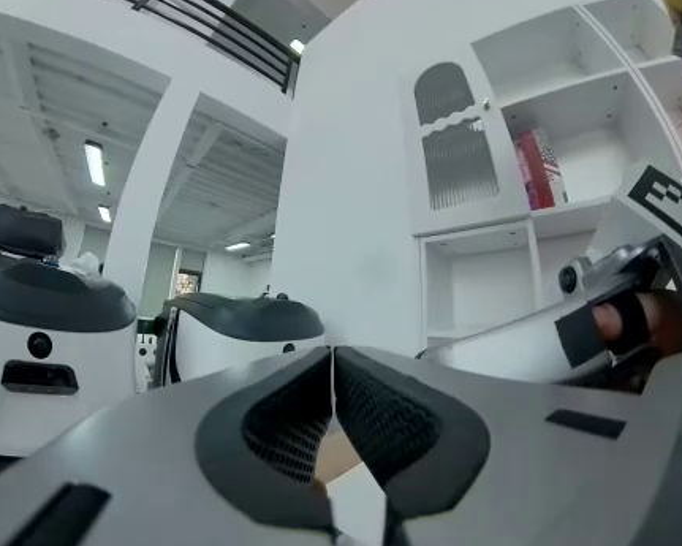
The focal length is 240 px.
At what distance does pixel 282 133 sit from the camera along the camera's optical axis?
1651 mm

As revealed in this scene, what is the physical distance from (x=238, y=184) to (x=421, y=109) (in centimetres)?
283.6

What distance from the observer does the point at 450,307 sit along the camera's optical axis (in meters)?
0.726

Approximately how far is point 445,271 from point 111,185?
441.4 cm

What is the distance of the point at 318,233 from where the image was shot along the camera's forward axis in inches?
49.71

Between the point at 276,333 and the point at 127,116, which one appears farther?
the point at 127,116

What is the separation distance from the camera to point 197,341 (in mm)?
632

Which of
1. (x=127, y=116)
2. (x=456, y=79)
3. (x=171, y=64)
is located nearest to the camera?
(x=456, y=79)

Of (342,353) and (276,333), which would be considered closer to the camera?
(342,353)

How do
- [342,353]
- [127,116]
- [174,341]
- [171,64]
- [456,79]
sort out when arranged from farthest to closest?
[127,116] > [171,64] > [174,341] > [456,79] > [342,353]

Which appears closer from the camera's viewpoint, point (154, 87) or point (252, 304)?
point (252, 304)

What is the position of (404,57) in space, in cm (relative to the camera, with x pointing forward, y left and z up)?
(96.6, -37.1, 115.8)

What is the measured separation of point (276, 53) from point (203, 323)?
2.719 m

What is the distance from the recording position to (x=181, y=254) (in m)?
5.562

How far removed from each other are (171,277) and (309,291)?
19.388 feet

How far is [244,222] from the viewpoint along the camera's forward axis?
13.715ft

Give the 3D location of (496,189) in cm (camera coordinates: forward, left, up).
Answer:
(47.6, -36.1, 18.1)

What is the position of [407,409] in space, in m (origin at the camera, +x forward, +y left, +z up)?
(0.074, -0.022, -0.045)

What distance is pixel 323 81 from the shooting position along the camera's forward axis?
1475 millimetres

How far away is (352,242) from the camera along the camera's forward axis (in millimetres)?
1095

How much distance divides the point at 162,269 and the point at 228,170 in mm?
4380

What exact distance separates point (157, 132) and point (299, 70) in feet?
5.331

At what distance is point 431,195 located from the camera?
589mm
